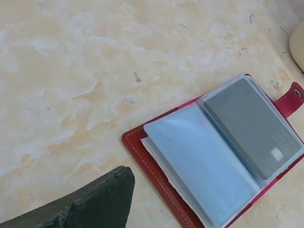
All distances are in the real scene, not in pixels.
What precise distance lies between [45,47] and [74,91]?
0.044 metres

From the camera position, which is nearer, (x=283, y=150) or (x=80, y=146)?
(x=80, y=146)

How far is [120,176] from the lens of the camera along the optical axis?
13.7 centimetres

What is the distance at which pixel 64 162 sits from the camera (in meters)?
0.242

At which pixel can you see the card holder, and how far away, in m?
(215,159), 0.262 m

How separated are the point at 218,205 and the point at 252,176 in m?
0.044

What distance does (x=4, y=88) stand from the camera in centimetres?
25.8

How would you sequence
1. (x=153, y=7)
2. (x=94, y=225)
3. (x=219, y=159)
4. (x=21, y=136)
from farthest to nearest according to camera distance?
(x=153, y=7), (x=219, y=159), (x=21, y=136), (x=94, y=225)

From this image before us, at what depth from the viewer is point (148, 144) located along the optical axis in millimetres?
254

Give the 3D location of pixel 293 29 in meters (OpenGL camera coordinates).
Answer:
(0.186, 0.113, -0.418)

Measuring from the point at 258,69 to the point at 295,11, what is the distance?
15.6 centimetres

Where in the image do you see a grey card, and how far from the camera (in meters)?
(253,128), 0.284 meters

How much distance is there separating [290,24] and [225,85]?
191 mm

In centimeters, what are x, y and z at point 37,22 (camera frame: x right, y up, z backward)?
(-8.8, 7.2, -29.5)

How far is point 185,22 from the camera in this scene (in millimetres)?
354

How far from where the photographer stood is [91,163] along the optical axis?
0.246 m

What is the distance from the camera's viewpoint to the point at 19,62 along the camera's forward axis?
272mm

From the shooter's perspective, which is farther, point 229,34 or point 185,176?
point 229,34

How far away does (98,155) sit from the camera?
0.824 feet
